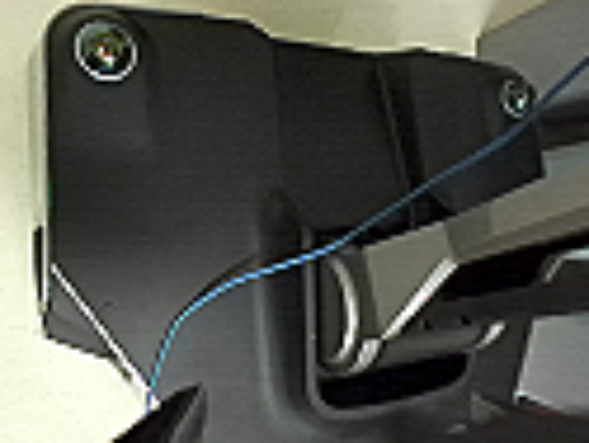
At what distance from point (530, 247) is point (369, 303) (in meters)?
0.128

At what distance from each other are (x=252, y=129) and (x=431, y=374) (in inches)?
12.93

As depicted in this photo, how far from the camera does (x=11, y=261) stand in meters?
0.580

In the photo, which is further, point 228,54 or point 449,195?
point 449,195

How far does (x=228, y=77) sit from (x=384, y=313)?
27.0cm

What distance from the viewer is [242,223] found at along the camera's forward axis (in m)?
0.408

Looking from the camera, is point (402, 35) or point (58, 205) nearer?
point (58, 205)

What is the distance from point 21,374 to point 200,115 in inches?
18.31

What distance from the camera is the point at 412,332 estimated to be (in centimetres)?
36.8

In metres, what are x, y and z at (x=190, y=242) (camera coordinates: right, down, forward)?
(-0.096, 0.020, 0.388)

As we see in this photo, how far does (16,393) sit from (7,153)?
34.1 cm

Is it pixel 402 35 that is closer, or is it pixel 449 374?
pixel 449 374

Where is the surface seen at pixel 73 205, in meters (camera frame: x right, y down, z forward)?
(-0.192, -0.014, 0.357)

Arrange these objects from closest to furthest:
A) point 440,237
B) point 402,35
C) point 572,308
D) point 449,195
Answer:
point 572,308
point 440,237
point 449,195
point 402,35

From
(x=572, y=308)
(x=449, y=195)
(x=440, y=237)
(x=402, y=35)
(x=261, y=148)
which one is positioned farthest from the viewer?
(x=402, y=35)

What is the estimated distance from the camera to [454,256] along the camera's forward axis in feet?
1.052

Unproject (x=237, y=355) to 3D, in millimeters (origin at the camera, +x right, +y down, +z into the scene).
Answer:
(-52, 123, 388)

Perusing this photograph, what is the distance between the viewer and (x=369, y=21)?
2.837ft

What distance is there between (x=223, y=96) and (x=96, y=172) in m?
0.143

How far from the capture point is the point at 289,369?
1.289 feet

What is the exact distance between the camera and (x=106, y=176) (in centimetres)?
37.0

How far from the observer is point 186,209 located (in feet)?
1.284

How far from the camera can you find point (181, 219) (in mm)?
389
